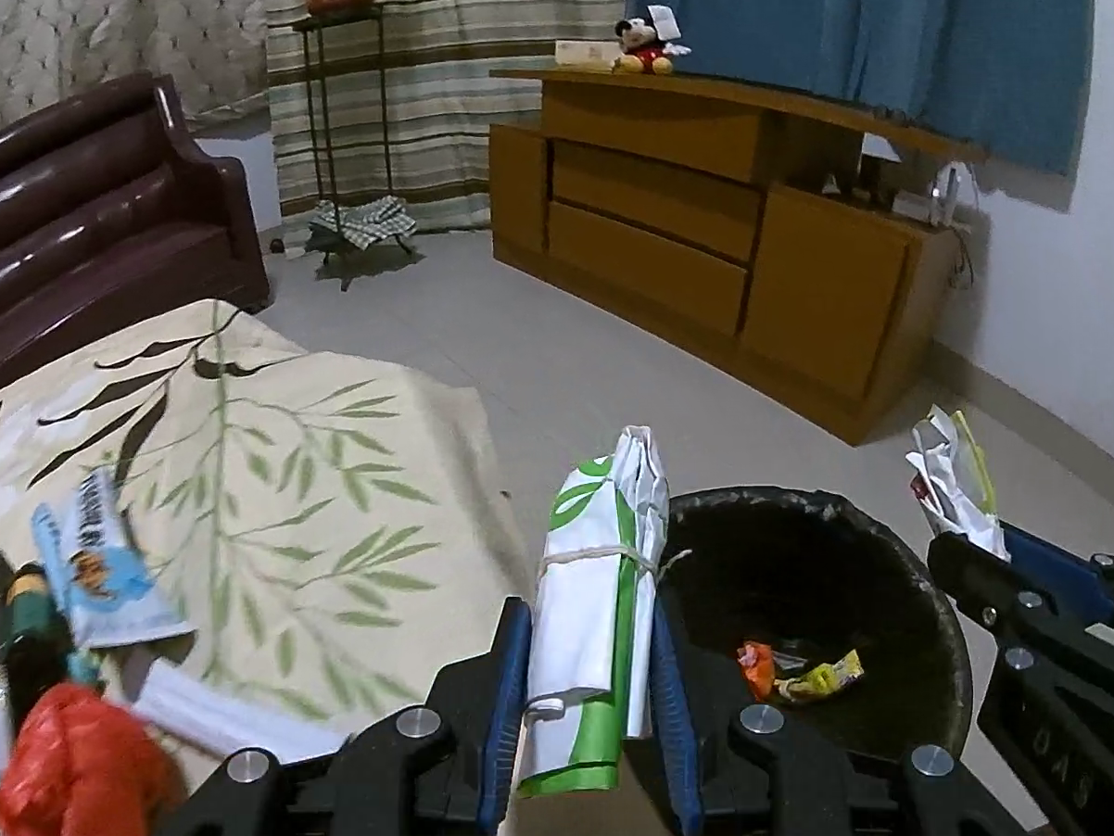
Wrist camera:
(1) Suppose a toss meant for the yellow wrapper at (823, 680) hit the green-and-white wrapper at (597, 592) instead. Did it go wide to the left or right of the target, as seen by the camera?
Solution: Left.
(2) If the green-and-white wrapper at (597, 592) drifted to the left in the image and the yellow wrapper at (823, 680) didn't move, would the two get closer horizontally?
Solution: No.
